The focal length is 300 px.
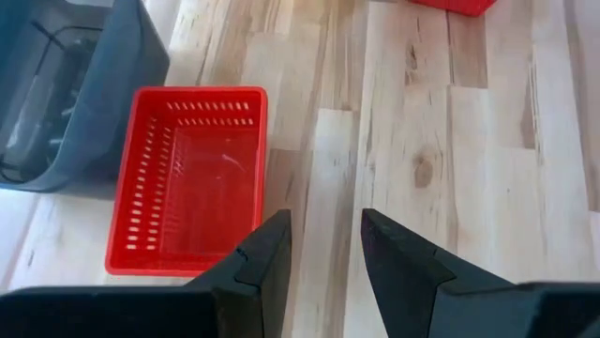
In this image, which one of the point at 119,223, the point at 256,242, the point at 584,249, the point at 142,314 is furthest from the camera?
the point at 584,249

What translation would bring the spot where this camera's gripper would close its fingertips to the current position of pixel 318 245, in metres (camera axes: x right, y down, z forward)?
(0.005, 0.048, 0.168)

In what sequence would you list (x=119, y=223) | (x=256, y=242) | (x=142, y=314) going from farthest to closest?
(x=119, y=223), (x=256, y=242), (x=142, y=314)

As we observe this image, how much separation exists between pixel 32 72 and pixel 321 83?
0.29 meters

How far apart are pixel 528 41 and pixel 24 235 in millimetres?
552

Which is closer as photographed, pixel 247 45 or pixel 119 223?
pixel 119 223

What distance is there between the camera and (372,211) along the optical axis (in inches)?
4.05

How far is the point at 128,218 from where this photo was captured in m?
0.24

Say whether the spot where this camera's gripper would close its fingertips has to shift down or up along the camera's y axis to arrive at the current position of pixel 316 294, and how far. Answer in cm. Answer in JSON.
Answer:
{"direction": "down", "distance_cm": 8.9}

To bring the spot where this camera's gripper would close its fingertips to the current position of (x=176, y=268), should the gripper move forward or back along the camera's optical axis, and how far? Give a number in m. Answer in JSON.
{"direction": "forward", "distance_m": 0.120}

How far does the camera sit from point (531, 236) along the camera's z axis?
27.5cm

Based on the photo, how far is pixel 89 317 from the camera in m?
0.03

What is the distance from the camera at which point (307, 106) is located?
31.5cm

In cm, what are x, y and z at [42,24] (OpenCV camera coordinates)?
(-26.5, -15.0, 30.7)

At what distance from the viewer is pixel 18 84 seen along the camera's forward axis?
0.29 meters

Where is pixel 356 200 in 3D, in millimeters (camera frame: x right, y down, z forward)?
(51, 27, 288)

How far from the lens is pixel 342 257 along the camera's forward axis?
0.28 metres

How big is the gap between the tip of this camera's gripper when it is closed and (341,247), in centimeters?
17.6

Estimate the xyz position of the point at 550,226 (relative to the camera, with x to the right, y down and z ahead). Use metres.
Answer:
(0.229, 0.051, 0.276)

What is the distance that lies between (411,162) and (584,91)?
0.657 feet

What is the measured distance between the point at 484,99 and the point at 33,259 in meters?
0.47

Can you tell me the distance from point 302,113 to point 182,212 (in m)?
0.15

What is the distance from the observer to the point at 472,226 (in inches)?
10.96

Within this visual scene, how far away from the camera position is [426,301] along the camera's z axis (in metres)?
0.06

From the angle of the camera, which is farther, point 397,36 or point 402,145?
point 397,36

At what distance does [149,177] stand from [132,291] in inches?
10.19
